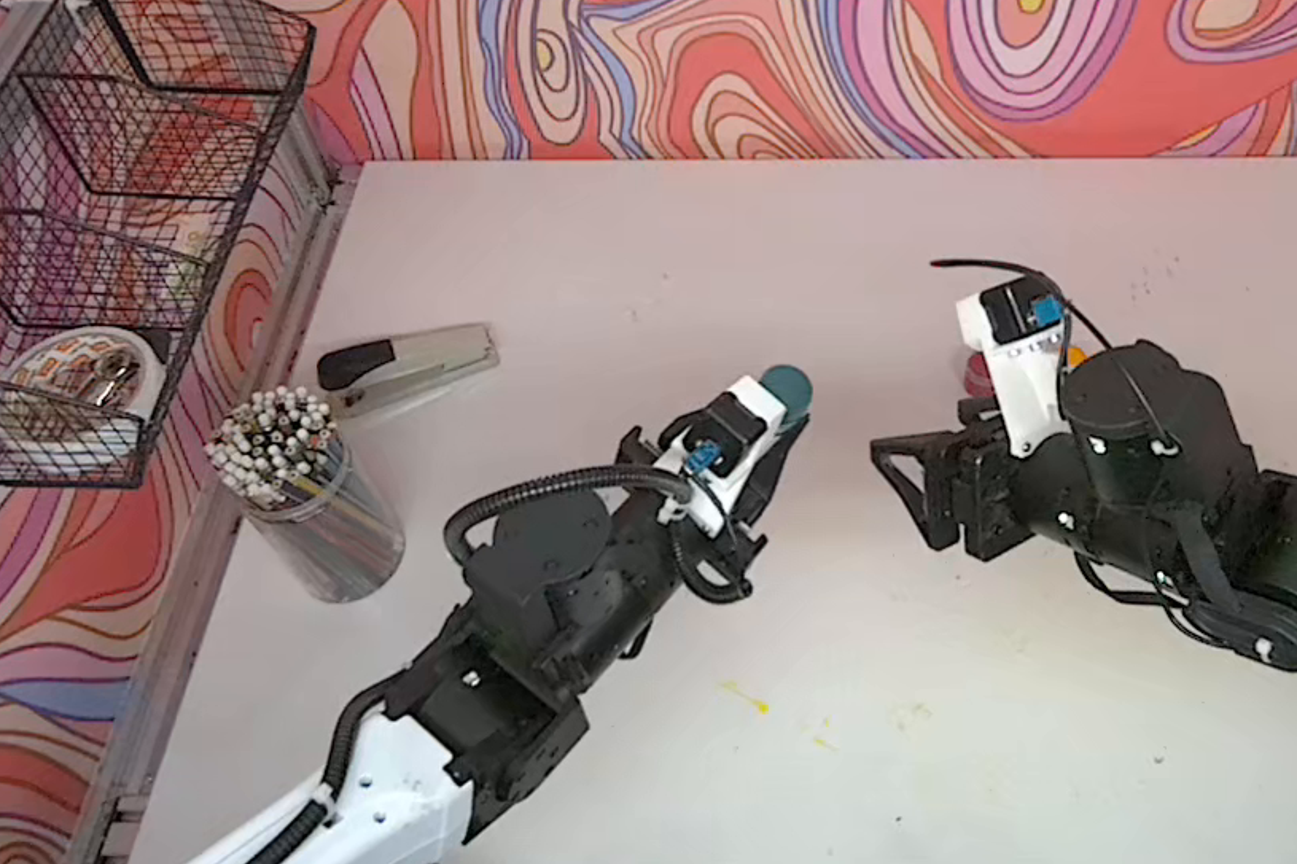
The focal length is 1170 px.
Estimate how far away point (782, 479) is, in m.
0.70
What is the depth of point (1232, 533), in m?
0.53
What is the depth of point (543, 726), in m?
0.58
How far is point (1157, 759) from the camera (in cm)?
85.1
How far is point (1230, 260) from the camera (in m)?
1.15
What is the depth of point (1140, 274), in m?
1.14
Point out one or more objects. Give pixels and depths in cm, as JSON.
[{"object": "grey stapler", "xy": [432, 360], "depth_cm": 104.9}]
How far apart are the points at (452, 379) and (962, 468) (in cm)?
60.4
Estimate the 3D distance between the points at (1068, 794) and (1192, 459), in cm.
44.5
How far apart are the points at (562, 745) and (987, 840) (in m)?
0.38
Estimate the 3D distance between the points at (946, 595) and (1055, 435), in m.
0.44
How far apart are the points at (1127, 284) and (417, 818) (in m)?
0.81
